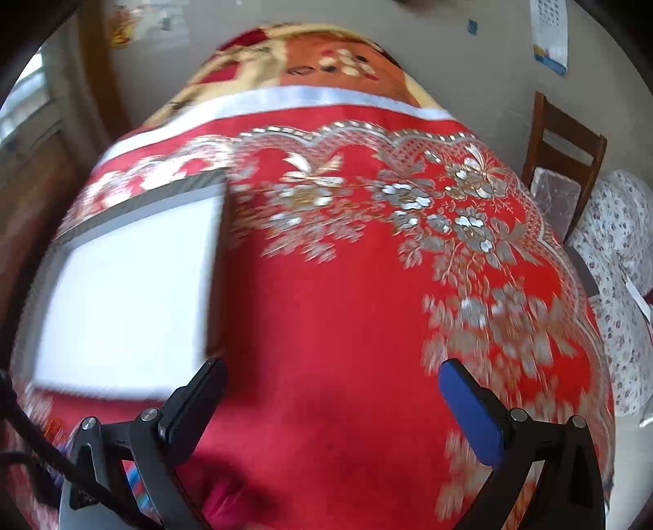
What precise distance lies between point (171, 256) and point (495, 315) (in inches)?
11.65

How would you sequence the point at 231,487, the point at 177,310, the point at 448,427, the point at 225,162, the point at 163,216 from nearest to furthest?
1. the point at 231,487
2. the point at 448,427
3. the point at 177,310
4. the point at 163,216
5. the point at 225,162

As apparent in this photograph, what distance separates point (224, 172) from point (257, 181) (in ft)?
0.147

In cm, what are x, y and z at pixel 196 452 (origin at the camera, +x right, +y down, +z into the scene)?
(-8.7, 10.8, 12.3)

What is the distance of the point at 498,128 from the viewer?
1.805 feet

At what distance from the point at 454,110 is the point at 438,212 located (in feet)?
1.960

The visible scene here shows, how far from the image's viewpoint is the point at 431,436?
129 millimetres

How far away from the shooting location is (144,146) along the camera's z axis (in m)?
0.291

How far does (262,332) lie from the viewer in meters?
0.171

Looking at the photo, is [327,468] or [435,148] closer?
[327,468]

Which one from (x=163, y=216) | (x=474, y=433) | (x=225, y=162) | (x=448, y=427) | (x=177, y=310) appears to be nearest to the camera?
(x=474, y=433)

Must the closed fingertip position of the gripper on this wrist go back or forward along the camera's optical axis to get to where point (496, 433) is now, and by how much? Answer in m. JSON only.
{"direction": "back", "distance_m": 0.073}

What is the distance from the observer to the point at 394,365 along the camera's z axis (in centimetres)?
15.6

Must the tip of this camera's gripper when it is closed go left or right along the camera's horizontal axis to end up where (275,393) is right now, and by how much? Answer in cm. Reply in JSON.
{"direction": "left", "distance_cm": 3.5}

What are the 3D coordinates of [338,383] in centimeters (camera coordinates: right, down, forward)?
(0.6, 5.9, 15.1)

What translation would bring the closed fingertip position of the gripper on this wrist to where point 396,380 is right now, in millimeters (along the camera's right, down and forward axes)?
(43, 22, 21)

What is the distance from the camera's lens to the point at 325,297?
185 millimetres

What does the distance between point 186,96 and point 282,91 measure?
0.199 metres

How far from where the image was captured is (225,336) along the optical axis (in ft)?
0.556

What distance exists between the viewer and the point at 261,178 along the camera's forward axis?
0.881ft

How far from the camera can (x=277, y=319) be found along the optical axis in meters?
0.176

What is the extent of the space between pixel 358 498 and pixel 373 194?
26.5 cm

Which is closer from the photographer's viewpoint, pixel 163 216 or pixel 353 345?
pixel 353 345

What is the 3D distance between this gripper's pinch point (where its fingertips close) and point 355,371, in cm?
3.4

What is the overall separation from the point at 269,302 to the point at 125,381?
5.61 inches

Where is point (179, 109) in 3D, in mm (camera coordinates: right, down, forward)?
(-268, -324, 304)
